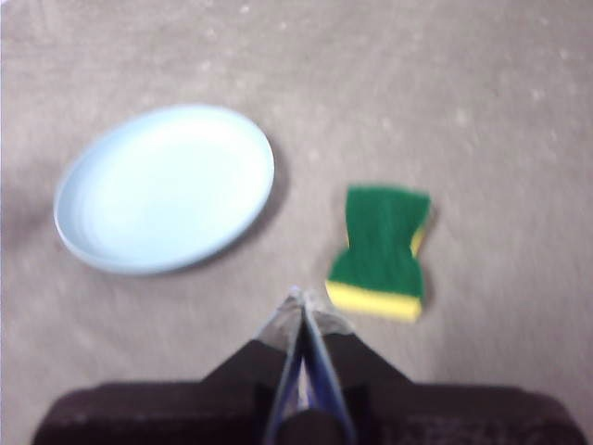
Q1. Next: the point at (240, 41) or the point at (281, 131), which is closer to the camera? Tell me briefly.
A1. The point at (281, 131), I think.

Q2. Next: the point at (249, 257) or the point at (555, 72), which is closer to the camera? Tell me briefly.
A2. The point at (249, 257), I think.

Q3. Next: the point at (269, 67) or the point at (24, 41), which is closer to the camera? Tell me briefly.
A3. The point at (269, 67), I think.

